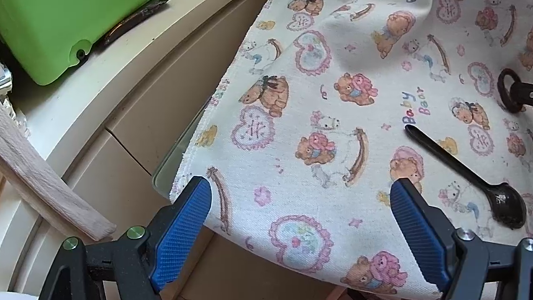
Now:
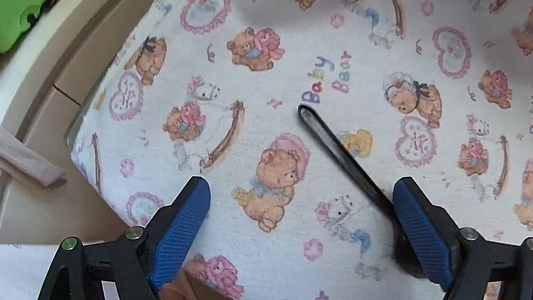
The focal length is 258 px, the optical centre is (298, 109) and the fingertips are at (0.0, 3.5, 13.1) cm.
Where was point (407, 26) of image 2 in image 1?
[451, 65]
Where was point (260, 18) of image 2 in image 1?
[355, 65]
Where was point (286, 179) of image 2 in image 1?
[413, 178]
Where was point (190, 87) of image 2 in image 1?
[312, 120]
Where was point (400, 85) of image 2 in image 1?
[459, 106]
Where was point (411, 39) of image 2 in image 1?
[455, 74]
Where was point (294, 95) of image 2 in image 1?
[397, 120]
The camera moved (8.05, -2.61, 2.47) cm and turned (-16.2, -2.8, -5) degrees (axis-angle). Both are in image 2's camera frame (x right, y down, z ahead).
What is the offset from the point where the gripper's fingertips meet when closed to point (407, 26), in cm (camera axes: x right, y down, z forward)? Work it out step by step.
Match in image 1: (451, 65)
Lens distortion: too large to triangulate
Depth by eye ≈ 15.1 cm
Right of the camera ≈ 7.1 cm
Down from the camera ≈ -5.4 cm
Offset = (right, down, depth) − fingertips = (7.1, -5.4, 15.1) − (0.0, 3.5, 13.1) = (7.1, -8.9, 2.0) cm
Between the fingers? no
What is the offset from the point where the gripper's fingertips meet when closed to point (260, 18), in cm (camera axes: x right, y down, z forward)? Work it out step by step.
Match in image 1: (355, 65)
Lens distortion: small
With the camera's turn undone = (355, 65) rotated by (16.2, 2.8, 5) degrees = (382, -11)
Shift in x = 382 − 260 = 122 px
Pixels from centre = 382 − 298 = 84 px
Depth = (focal length × move right − pixels from centre × move ahead) / shift = (258 × 8.05 − 84 × 2.47) / 122 = (2076.9 − 207.48) / 122 = 1869.42 / 122 = 15.3 cm
Right of the camera ≈ -2.4 cm
Down from the camera ≈ -5.7 cm
Offset = (right, down, depth) − fingertips = (-2.4, -5.7, 15.3) − (0.0, 3.5, 13.1) = (-2.4, -9.2, 2.2) cm
Between the fingers? no
